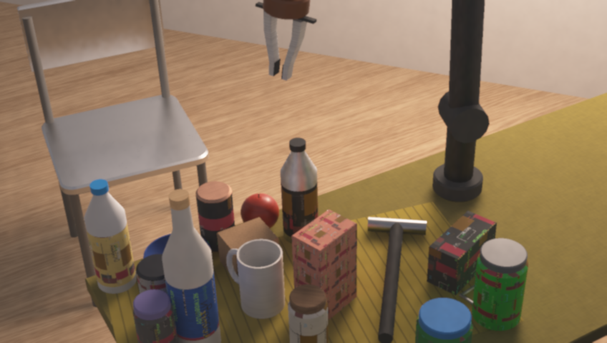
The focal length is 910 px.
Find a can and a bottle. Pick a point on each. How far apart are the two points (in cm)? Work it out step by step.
Can: at (214, 211), depth ≈ 163.2 cm
Bottle: at (109, 241), depth ≈ 153.9 cm
Offset in the image plane ≈ 17.6 cm
Depth offset = 163.2 - 153.9 = 9.3 cm
Distance = sqrt(offset in the image plane^2 + depth offset^2) = sqrt(17.6^2 + 9.3^2) = 19.9 cm
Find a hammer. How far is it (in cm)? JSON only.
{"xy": [392, 267], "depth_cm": 160.2}
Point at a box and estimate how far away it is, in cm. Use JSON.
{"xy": [328, 259], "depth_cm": 145.8}
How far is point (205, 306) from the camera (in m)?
1.418
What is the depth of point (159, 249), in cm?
167.5
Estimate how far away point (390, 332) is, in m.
1.473
